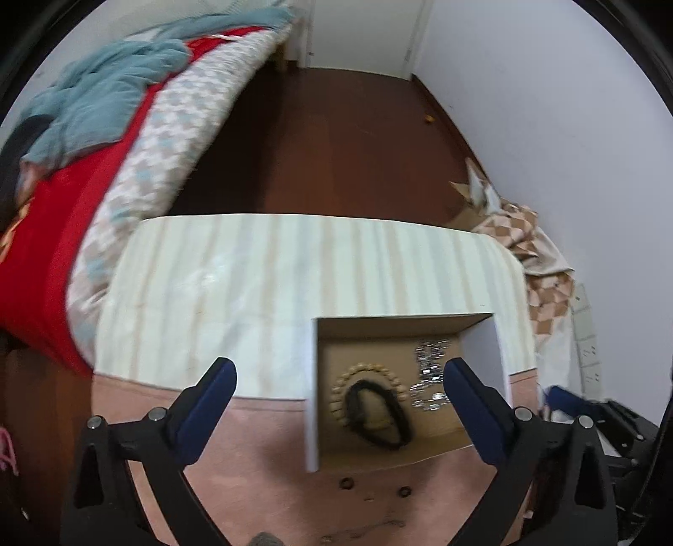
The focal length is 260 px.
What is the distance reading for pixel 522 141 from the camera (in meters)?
0.727

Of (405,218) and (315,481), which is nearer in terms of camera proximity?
(315,481)

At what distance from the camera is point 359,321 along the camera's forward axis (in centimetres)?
20.7

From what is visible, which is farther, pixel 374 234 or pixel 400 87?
pixel 400 87

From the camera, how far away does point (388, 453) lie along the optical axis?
19.0 cm

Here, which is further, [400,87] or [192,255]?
[400,87]

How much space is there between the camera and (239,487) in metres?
0.183

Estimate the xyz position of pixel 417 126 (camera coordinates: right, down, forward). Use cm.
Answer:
(45.8, -92.0, 124.3)

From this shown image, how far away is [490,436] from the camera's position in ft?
0.211

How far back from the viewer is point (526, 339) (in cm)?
28.4

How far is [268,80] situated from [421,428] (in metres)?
2.023

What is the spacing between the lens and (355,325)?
0.217 metres

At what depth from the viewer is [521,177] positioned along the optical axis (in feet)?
2.581

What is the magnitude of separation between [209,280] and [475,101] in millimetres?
1469

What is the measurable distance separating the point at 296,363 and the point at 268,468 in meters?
0.114

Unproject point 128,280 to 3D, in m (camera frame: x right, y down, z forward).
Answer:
(-0.270, -0.006, 0.250)

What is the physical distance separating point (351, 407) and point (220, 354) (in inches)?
5.51
